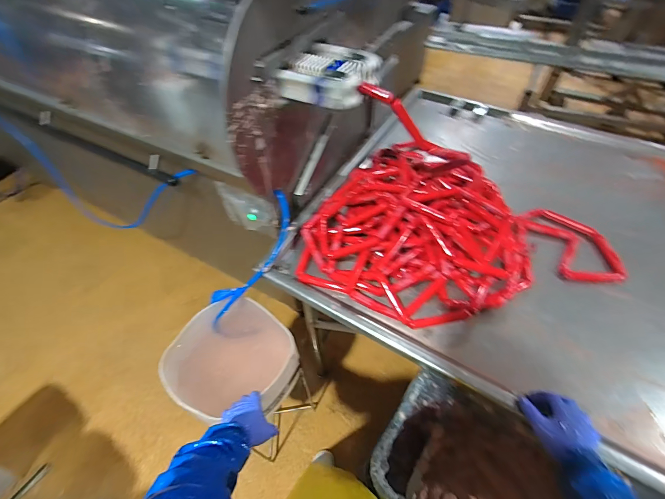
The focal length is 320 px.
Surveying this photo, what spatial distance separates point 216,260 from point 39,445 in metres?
1.086

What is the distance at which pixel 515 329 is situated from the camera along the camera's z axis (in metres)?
0.761

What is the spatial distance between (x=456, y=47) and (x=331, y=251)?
1896 millimetres

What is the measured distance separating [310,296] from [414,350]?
277mm

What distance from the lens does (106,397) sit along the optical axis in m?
1.534

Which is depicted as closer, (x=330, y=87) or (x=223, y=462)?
(x=223, y=462)

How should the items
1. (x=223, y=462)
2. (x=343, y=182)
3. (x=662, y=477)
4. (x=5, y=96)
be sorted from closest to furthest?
(x=223, y=462) → (x=662, y=477) → (x=343, y=182) → (x=5, y=96)

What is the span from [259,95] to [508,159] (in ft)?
3.746

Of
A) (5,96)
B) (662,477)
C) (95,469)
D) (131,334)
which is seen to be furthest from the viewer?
(131,334)

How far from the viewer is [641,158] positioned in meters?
1.107

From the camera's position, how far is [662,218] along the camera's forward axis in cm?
107.4

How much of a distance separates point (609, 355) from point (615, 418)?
0.142m

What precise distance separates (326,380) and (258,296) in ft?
1.671

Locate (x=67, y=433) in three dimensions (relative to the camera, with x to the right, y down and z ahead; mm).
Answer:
(-1161, 806, 1407)

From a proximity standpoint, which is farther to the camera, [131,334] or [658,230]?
[131,334]

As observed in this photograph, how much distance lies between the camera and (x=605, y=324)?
775mm

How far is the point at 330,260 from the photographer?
2.802 feet

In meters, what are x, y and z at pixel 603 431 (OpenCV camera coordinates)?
(0.551, 0.370, 0.652)

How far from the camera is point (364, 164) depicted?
1.224m

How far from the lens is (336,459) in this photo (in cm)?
129.1

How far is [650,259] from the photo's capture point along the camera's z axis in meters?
1.094

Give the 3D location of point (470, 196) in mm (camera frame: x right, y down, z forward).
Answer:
(368, -141, 857)
